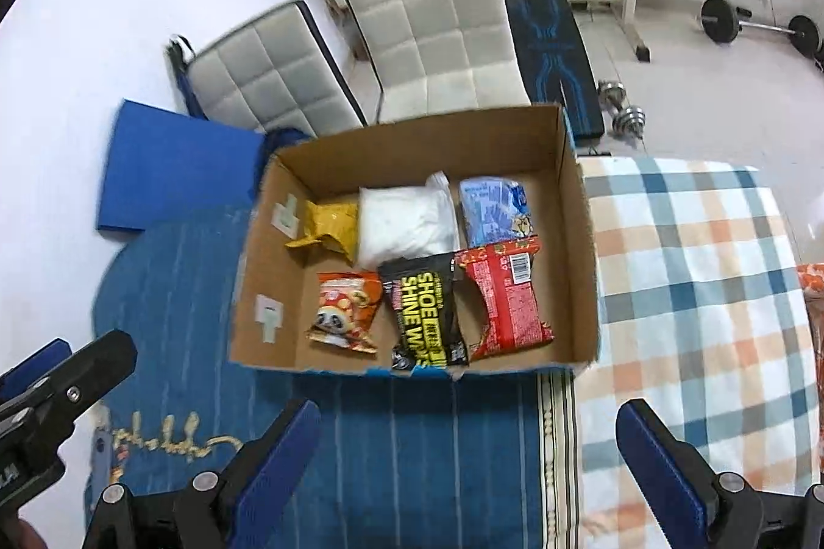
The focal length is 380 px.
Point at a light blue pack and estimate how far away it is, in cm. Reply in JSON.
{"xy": [494, 211], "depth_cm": 39.6}
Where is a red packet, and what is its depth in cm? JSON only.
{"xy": [506, 302], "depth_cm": 35.9}
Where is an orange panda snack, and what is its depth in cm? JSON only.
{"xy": [342, 312], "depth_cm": 38.8}
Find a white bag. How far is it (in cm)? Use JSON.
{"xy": [403, 230], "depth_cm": 39.9}
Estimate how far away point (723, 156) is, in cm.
113.2
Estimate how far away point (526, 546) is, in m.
0.301
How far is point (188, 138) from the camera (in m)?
0.641
